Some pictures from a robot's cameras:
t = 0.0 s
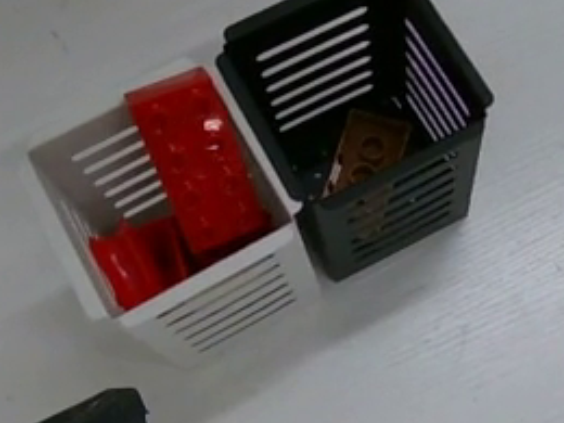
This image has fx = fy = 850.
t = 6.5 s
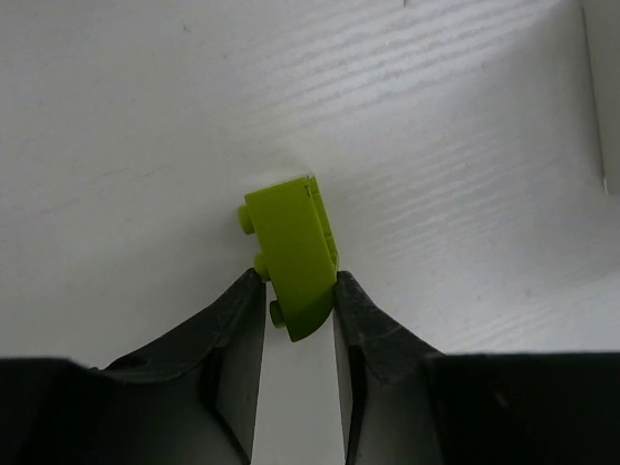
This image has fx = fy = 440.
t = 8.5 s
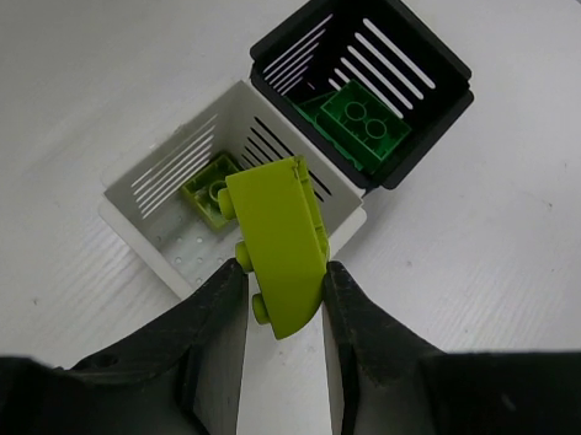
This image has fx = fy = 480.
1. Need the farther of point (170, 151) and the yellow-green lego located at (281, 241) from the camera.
point (170, 151)
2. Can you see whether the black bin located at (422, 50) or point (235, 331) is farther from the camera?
the black bin located at (422, 50)
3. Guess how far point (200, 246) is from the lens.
approx. 28.6 centimeters
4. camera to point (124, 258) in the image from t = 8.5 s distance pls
approx. 27.9 centimeters
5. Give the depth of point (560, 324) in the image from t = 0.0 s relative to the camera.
approx. 38.9 centimeters
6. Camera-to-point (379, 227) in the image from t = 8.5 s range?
approx. 31.6 centimeters
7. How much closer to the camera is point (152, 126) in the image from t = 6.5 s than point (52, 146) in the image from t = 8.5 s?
12.7 centimeters
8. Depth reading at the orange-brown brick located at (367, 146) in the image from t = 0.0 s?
approx. 42.7 centimeters
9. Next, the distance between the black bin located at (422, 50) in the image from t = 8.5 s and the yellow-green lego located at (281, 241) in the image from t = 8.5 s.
approx. 15.2 centimeters
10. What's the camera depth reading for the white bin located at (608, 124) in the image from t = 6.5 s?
approx. 14.5 centimeters
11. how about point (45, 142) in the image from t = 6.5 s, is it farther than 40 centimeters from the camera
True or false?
false
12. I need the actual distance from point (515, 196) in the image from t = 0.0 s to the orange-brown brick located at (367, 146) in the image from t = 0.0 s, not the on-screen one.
approx. 7.8 centimeters
